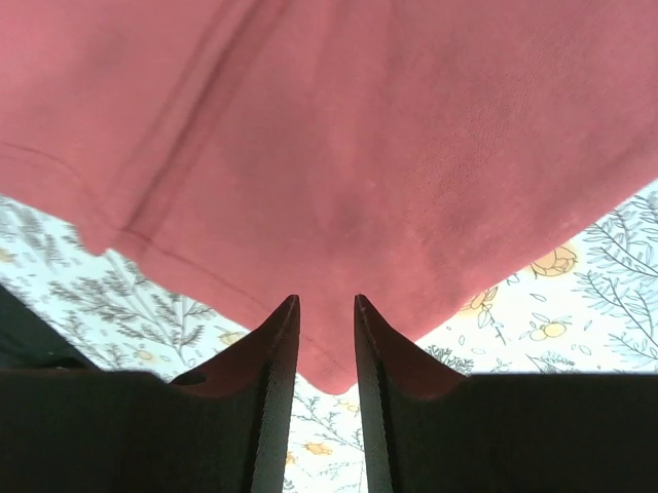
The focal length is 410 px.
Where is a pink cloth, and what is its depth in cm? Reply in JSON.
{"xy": [396, 151], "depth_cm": 14.7}
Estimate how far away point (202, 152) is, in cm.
15.8
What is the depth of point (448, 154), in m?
0.145
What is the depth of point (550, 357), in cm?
20.3
